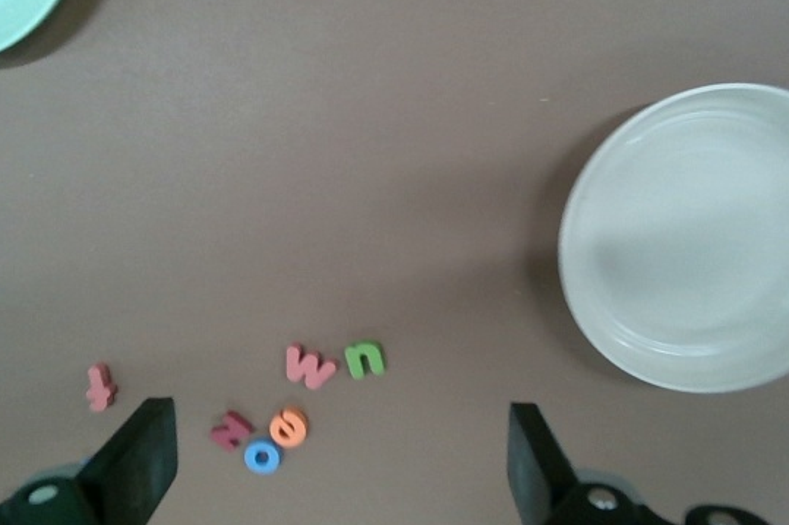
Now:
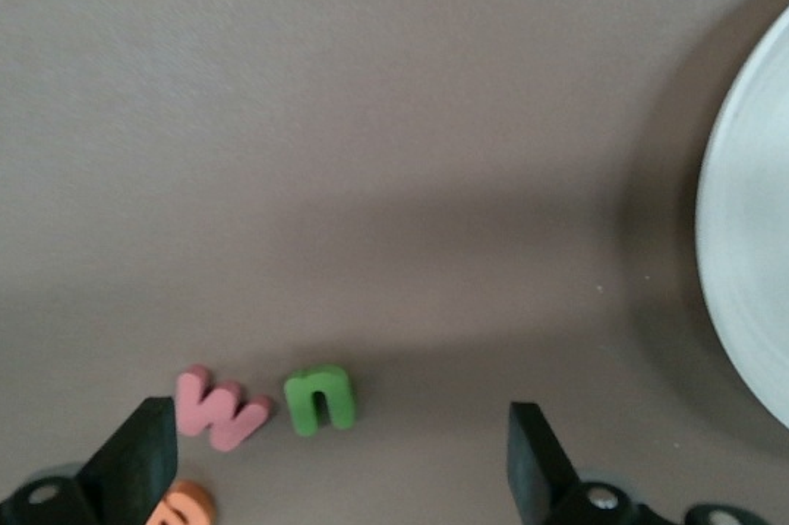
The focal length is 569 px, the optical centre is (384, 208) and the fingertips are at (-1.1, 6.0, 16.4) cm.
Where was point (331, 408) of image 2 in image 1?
[371, 363]
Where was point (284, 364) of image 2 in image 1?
[343, 339]
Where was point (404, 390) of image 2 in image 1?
[410, 351]
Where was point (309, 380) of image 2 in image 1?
[358, 348]
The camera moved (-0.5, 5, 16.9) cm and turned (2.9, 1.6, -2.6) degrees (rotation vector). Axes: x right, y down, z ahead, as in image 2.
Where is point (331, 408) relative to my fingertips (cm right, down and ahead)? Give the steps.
Match in image 1: (371, 363)
Lens distortion: small
Corrected for the turn = (371, 363) rotated by (-2.9, -1.6, 2.6) degrees = (347, 393)
Disparity in x = 347 - 331 = 16 px
Pixels from centre = 347 - 384 = -37 px
Depth = (focal length * move right - pixels from centre * move ahead) / disparity = (569 * (-0.5) - (-37) * 16.9) / 16 = (-284.5 - (-625.3)) / 16 = 340.8 / 16 = 21.3 cm
Right of the camera = (x - centre x) * depth / focal length = (331 - 384) * 21.3 / 569 = -2.0 cm
Down from the camera = (y - centre y) * depth / focal length = (408 - 208) * 21.3 / 569 = 7.5 cm
From the fingertips = (right, down, depth) - fingertips = (-2.0, 7.5, 21.3) - (-1.1, 6.0, 16.4) = (-0.9, 1.5, 4.9) cm
Between the fingers? no
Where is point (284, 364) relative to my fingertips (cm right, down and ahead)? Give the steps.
Match in image 1: (343, 339)
Lens distortion: small
Corrected for the turn = (343, 339) rotated by (-2.9, -1.6, 2.6) degrees = (320, 368)
Disparity in x = 320 - 284 = 36 px
Pixels from centre = 320 - 384 = -64 px
Depth = (focal length * move right - pixels from centre * move ahead) / disparity = (569 * (-0.5) - (-64) * 16.9) / 36 = (-284.5 - (-1081.6)) / 36 = 797.1 / 36 = 22.1 cm
Right of the camera = (x - centre x) * depth / focal length = (284 - 384) * 22.1 / 569 = -3.9 cm
Down from the camera = (y - centre y) * depth / focal length = (364 - 208) * 22.1 / 569 = 6.1 cm
From the fingertips = (right, down, depth) - fingertips = (-3.9, 6.1, 22.1) - (-1.1, 6.0, 16.4) = (-2.8, 0.1, 5.7) cm
Between the fingers? no
